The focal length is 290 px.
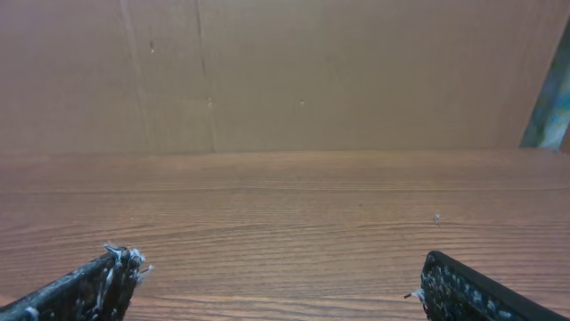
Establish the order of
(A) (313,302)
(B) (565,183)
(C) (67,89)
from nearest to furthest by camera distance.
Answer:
(A) (313,302) < (B) (565,183) < (C) (67,89)

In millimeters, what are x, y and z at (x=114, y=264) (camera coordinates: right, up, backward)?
(-48, -30, -82)

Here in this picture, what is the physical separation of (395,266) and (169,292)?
253 millimetres

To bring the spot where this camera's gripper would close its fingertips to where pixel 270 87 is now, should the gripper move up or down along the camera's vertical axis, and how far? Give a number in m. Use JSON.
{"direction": "up", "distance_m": 0.178}

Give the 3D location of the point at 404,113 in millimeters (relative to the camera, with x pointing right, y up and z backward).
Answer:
(255, 95, -601)

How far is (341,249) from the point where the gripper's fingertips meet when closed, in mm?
284

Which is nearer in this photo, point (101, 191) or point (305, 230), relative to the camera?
point (305, 230)

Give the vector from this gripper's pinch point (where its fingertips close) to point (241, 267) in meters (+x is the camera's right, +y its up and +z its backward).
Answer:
(-0.047, -0.092, -0.241)

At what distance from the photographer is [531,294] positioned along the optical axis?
29.2 cm

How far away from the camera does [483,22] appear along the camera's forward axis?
52.7cm

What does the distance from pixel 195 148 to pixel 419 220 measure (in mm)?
466

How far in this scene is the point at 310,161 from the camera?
0.586 metres

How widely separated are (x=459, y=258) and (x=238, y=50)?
489mm

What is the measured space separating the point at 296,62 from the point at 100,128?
451 millimetres

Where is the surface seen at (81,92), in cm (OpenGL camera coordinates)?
(-42.2, 14.0, -60.1)

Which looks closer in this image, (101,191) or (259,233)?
(259,233)

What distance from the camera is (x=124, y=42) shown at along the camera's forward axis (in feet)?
1.828

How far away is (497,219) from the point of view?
404 mm

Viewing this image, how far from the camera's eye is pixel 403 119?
60.6 centimetres

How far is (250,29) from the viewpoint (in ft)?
1.765

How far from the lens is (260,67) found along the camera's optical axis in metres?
0.566

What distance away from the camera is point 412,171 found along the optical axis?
1.766ft

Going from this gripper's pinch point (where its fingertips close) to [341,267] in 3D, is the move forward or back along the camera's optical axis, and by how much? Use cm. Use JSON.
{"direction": "forward", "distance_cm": 23.7}

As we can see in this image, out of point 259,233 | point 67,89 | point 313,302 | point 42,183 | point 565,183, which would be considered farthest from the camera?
point 67,89

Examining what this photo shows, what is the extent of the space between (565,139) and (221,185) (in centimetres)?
72.1

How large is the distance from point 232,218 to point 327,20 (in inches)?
15.26

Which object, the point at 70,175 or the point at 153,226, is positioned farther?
the point at 70,175
